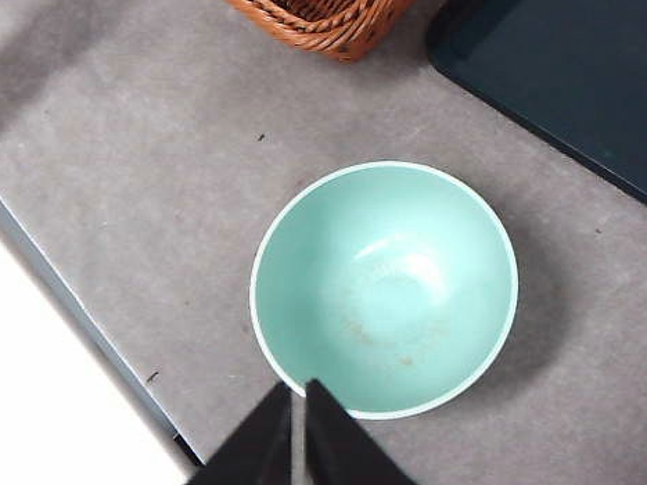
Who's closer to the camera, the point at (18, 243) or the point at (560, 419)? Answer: The point at (560, 419)
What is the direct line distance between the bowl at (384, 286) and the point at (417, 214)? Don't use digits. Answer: Four centimetres
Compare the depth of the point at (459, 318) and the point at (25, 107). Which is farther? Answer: The point at (25, 107)
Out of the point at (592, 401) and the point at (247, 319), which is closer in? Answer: The point at (592, 401)
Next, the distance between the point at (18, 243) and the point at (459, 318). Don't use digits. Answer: Twenty-nine centimetres
